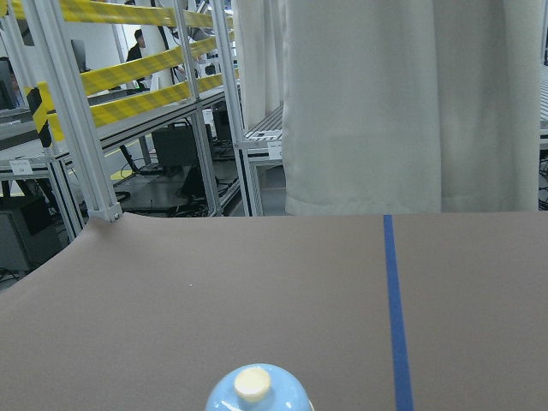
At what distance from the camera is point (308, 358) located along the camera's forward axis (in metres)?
0.296

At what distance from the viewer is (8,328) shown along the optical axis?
0.387m

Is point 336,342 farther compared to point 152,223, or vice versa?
point 152,223

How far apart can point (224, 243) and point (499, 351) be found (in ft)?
1.035

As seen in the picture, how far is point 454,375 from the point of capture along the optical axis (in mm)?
261

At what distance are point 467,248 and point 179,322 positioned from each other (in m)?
0.292

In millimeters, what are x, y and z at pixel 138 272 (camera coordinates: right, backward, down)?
(-157, -459, 76)

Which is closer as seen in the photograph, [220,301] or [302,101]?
[220,301]

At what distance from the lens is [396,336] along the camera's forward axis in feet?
0.998

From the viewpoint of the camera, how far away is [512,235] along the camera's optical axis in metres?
0.412

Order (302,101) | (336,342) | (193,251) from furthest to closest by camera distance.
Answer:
(302,101) > (193,251) > (336,342)

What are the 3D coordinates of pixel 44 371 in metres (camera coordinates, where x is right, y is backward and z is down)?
(-0.187, -0.323, 0.134)

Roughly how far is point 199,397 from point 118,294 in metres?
0.186

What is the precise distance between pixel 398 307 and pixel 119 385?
0.752 feet

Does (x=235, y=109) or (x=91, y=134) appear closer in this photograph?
(x=91, y=134)

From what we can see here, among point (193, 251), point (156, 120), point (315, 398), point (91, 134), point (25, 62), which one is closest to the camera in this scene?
point (315, 398)

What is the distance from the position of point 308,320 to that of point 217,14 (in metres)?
0.911

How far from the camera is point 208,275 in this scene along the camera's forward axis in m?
0.431

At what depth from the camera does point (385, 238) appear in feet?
1.478

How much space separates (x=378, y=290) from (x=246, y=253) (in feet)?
0.547

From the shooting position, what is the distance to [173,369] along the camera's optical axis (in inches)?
12.04

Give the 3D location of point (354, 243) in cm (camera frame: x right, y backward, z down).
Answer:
(9.1, -44.8, 4.1)

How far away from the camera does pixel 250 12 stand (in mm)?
1229
